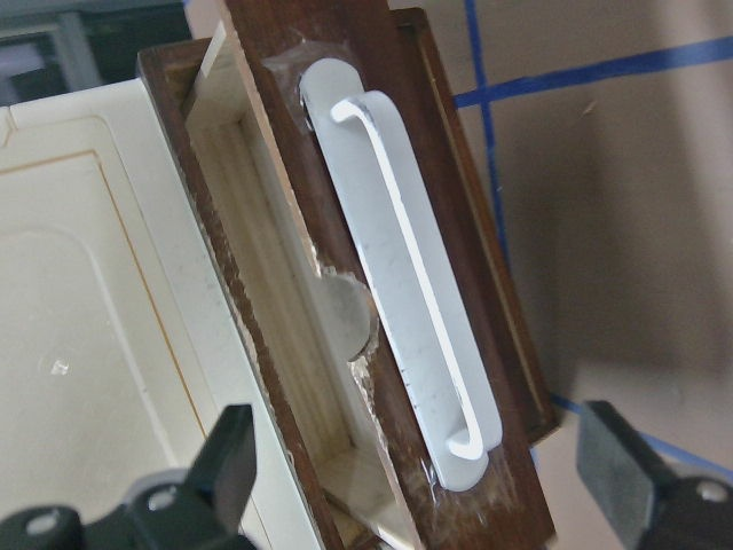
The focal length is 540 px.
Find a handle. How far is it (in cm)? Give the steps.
Pixel: (357, 123)
Endpoints: (335, 59), (481, 476)
Apparent size = √((481 − 335)² + (476 − 59)²) = 442 px
True size ≈ 18.9 cm
Distance from the camera = focal length × true size / apparent size = 540 × 18.9 / 442 = 23.1 cm
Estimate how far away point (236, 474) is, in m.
0.120
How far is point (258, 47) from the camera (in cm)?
21.4
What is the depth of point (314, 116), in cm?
21.6
